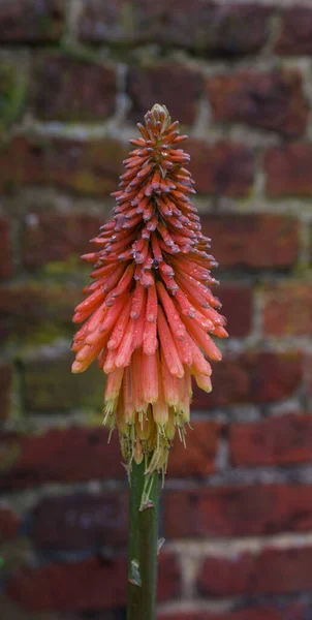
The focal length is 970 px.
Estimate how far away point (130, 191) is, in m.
0.712
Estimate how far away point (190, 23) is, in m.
1.110
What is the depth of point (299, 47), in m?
1.133
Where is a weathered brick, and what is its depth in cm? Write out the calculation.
Location: (85, 584)
Endpoints: (6, 590), (178, 576)
Size in the image = √((178 − 6)² + (590 − 576)²) = 173 px
Real size ≈ 21.5 cm
Distance = focal length × real size / size in the image = 970 × 21.5 / 173 = 120.5 cm
